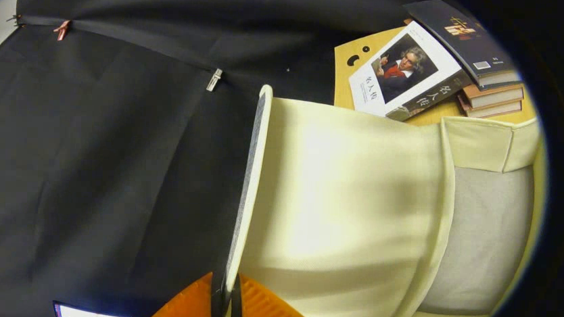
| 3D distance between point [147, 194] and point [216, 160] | 0.272 metres |
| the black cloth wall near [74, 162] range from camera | 0.445 metres |
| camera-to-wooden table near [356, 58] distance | 0.577 metres |
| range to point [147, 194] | 0.583 metres |
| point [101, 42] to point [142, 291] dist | 1.066 metres |
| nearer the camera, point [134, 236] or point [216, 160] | point [134, 236] |
